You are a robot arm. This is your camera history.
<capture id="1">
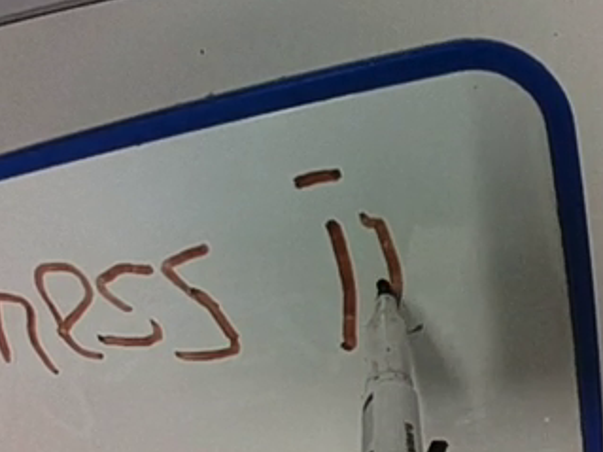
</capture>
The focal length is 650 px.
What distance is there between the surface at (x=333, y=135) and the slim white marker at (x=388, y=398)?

54 mm

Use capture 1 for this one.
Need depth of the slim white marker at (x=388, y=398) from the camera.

109 mm

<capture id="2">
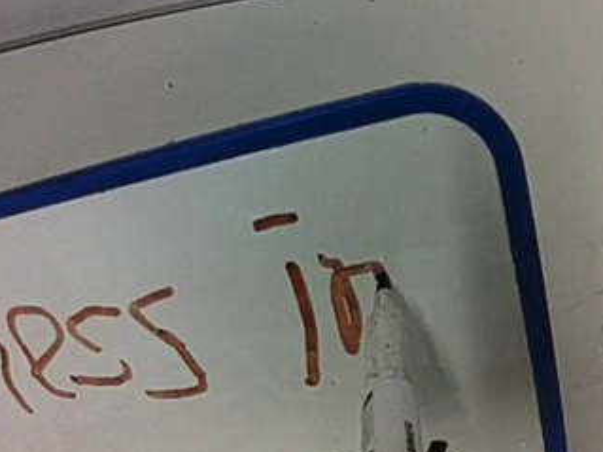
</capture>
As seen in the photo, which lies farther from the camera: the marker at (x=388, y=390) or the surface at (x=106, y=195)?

the surface at (x=106, y=195)

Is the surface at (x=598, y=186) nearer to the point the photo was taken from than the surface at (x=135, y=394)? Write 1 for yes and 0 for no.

0

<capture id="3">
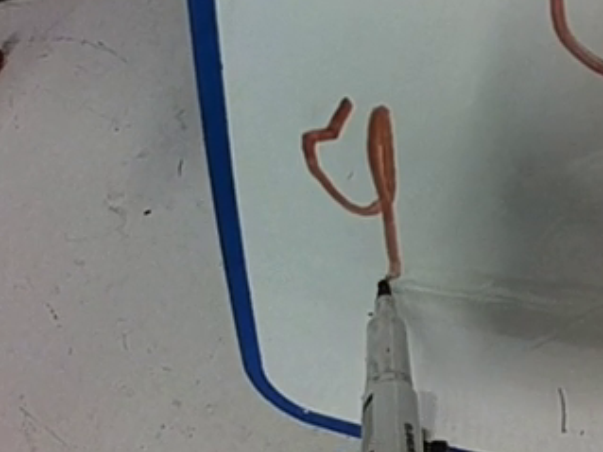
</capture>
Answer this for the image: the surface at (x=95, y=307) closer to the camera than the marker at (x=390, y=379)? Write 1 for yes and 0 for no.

0

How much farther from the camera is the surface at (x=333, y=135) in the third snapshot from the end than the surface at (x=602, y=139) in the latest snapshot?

28 mm

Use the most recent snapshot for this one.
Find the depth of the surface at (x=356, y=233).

139 mm

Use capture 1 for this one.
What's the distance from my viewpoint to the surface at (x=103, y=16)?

577 mm

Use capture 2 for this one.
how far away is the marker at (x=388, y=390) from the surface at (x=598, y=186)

266 mm

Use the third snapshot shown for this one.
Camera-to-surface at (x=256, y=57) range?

122 mm

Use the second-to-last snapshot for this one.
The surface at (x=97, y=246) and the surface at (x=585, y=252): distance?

253 mm

